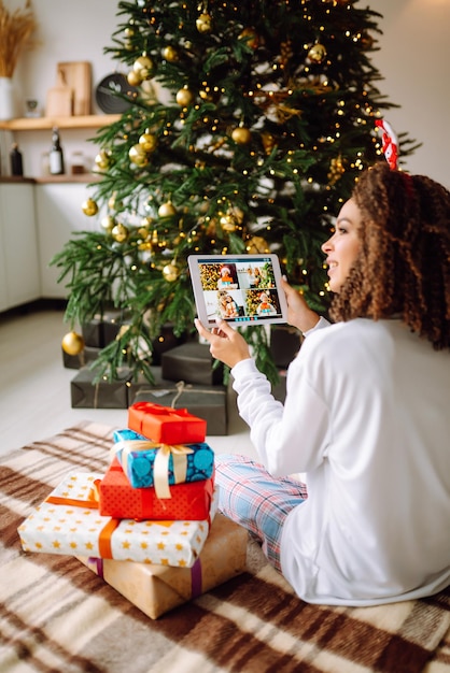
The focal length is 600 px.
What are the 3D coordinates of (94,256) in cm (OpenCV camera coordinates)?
(-46, -28, 210)

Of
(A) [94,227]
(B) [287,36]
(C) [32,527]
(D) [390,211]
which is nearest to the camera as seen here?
(D) [390,211]

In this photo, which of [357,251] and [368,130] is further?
[368,130]

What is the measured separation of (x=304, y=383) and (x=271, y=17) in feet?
4.76

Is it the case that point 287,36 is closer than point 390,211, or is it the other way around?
point 390,211

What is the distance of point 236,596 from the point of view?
1.18m

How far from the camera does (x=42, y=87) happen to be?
13.4 feet

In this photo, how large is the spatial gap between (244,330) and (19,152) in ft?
8.94

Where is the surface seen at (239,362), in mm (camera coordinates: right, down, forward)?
(29, 52, 1184)

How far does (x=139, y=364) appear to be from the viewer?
2211mm

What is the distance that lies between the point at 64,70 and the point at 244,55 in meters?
2.46

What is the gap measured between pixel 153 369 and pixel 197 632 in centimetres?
154

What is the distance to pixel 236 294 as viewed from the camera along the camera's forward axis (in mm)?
1389

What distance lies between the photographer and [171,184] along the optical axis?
6.52 feet

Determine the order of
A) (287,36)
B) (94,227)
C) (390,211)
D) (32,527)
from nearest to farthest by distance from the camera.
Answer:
1. (390,211)
2. (32,527)
3. (287,36)
4. (94,227)

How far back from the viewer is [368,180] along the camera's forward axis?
0.99 m

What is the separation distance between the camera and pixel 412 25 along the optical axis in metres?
3.48

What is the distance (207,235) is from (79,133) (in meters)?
2.42

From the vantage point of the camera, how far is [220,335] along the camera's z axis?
51.7 inches

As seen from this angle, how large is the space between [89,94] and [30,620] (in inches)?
142

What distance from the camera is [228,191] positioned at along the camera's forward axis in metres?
1.90

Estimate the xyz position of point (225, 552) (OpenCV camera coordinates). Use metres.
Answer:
(0.00, 0.42, 1.18)
